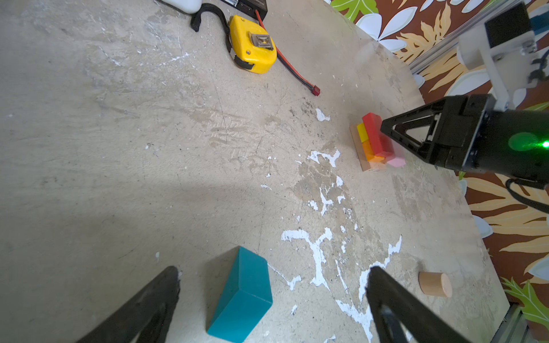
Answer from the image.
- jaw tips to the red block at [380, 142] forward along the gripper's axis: 0.201 meters
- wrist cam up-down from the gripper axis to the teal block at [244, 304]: down 0.048 meters
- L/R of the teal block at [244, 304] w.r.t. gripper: left
